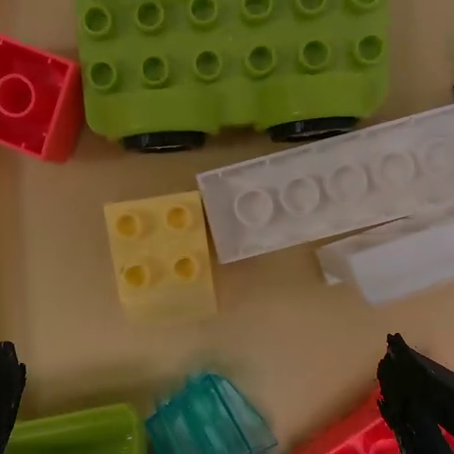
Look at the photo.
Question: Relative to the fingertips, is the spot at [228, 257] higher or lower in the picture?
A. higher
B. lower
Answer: A

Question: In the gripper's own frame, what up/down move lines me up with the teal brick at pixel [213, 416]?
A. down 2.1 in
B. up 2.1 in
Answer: A

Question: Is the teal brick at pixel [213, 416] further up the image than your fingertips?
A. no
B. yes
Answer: A

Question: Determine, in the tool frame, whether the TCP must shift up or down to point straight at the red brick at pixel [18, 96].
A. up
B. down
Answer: A

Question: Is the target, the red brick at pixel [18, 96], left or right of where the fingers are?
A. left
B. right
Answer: A

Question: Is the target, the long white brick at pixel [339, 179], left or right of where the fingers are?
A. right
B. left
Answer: A

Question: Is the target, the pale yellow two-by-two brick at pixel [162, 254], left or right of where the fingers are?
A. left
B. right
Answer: A

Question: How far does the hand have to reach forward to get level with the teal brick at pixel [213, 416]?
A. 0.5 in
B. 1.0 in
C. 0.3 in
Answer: B

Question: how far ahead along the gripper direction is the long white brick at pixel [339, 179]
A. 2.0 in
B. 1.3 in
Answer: A

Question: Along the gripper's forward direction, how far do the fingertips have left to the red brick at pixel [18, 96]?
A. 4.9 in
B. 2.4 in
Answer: B

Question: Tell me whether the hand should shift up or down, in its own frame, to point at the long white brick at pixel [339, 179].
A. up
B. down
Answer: A

